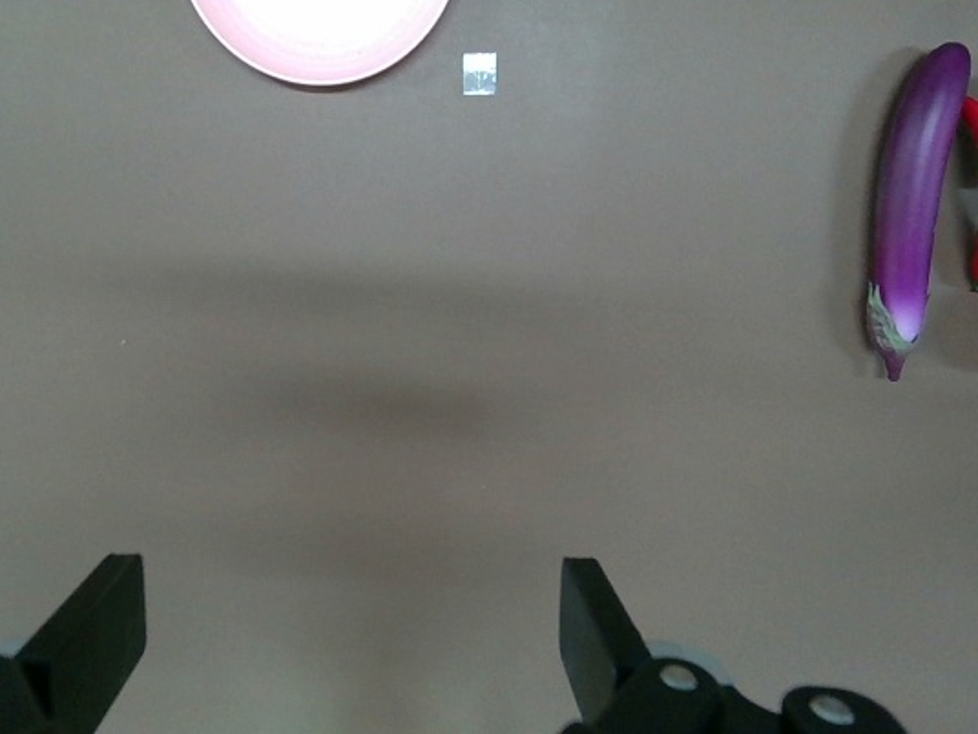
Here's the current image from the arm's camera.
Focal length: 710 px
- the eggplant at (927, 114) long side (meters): 0.226
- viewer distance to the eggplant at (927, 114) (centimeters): 49.3
